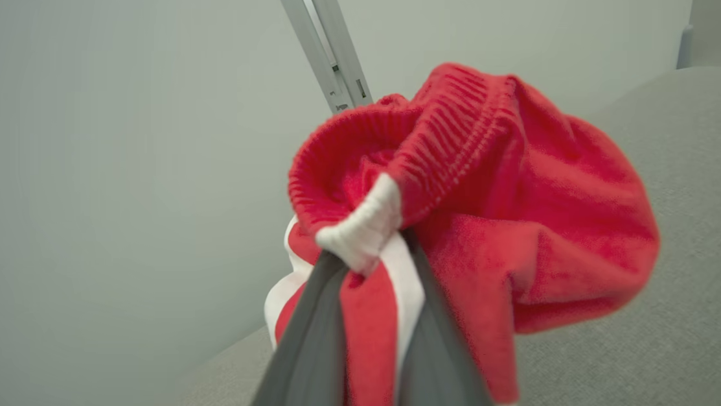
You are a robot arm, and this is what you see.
Who's farther from the camera here, the surface at column 255, row 122 or the surface at column 246, row 6?
Answer:
surface at column 255, row 122
How far off is the surface at column 114, row 61 from the surface at column 255, row 122 (centimeters)? Roughly is fine. Just the number.
Answer:
20
Compute the depth of the surface at column 553, row 65 in camera coordinates. [centimeters] Roughly is fine. Just the number.
Answer:
68
What's the z-distance of the surface at column 114, row 61 from the camera (centimeters)? Roughly is fine. Just the number.
Answer:
41
Say how far the surface at column 541, row 62 is from the surface at column 553, row 65. [centimeters] Roughly is fine. Just the number.
Answer:
4
The surface at column 79, row 190 — depth (centimeters)? Roughly is fine. Just the number.
Answer:
47
How far apart are the surface at column 246, row 6 and the surface at column 536, row 379 in real space, point to point (centimeters)? Roughly is fine. Just the number.
Answer:
55
